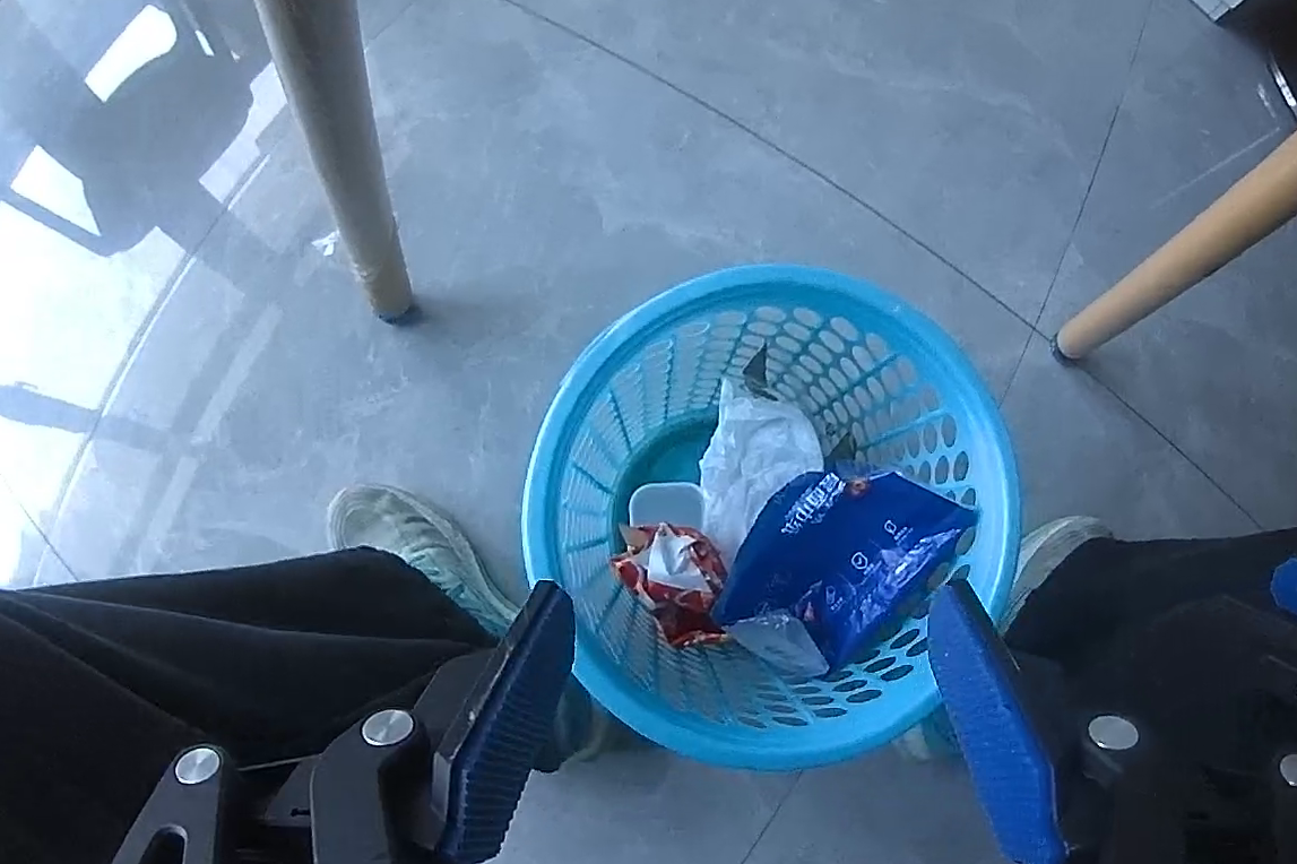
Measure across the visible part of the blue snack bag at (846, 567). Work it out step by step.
Physical size ≈ 10.8 cm
Edge pixels: (754, 522), (910, 599)
Size in the image = √((910 − 754)² + (599 − 522)²) = 174 px
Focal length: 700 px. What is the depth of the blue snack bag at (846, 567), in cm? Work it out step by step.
Distance = focal length × physical size ÷ size in the image = 700 × 10.8 ÷ 174 = 43.4 cm
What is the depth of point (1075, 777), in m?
0.07
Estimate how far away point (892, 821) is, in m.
0.58
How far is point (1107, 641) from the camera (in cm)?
41.7
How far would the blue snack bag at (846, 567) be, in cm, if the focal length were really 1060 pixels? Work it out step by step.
Distance = focal length × physical size ÷ size in the image = 1060 × 10.8 ÷ 174 = 65.8 cm
